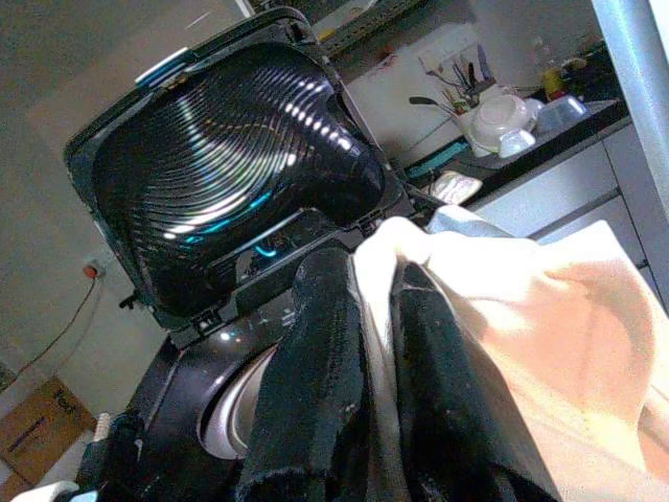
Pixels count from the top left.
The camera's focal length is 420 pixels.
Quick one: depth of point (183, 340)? about 32.9 in
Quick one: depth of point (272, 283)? about 30.2 in
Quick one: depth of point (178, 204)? about 29.1 in
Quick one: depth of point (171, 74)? about 28.7 in
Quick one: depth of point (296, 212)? about 28.6 in
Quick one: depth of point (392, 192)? about 27.5 in
